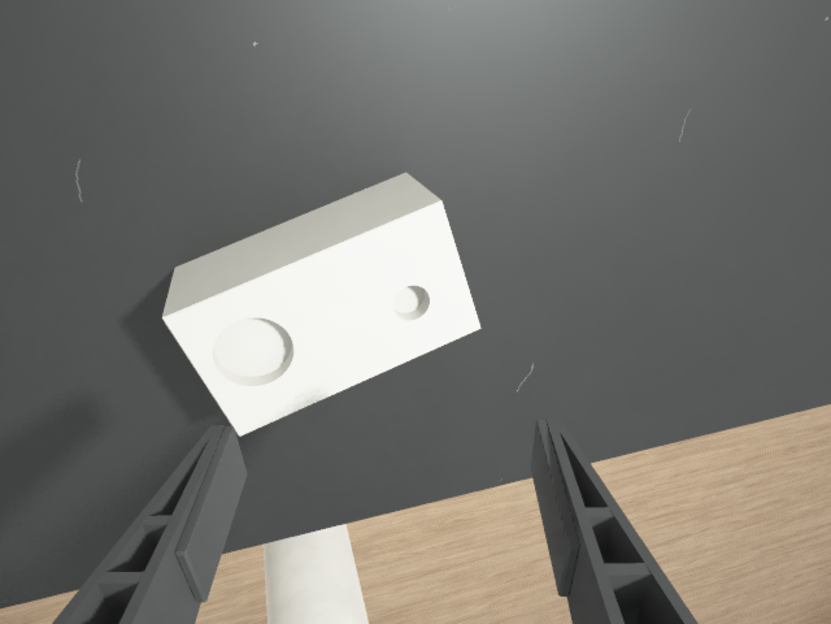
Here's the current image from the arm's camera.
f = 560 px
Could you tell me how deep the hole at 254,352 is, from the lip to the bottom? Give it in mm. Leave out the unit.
7

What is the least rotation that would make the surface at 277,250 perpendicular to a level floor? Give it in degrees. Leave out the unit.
0

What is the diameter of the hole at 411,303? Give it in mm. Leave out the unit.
15

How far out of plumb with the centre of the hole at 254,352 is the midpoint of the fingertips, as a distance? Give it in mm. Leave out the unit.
34

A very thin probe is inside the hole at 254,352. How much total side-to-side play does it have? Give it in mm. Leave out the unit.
28

